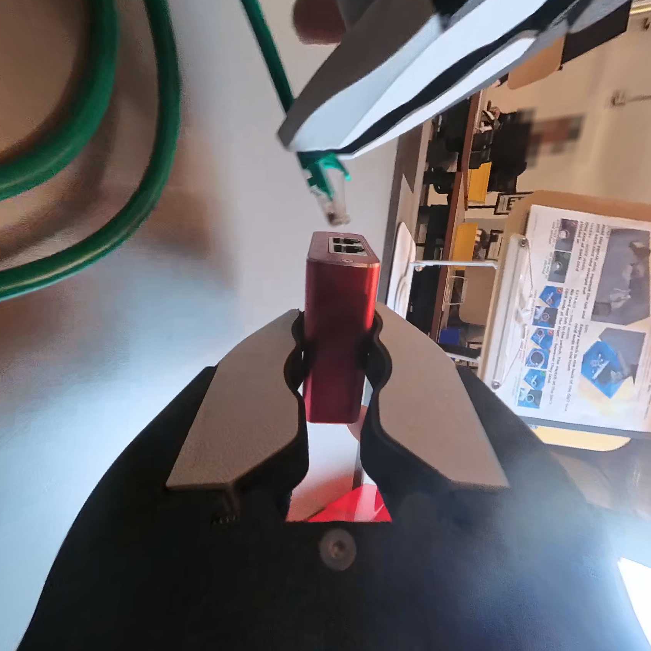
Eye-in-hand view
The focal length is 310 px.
Q: What's the z-distance of pixel (164,3) from the camera?
A: 0.101 metres
Q: How far away from the viewer does pixel (605,425) sit?
A: 0.414 metres
Q: Looking at this photo, what's the depth of pixel (324,50)?
A: 0.202 metres
Q: distance camera pixel (96,321)
A: 0.102 metres
Q: Quick one: depth of pixel (216,288)?
A: 0.147 metres
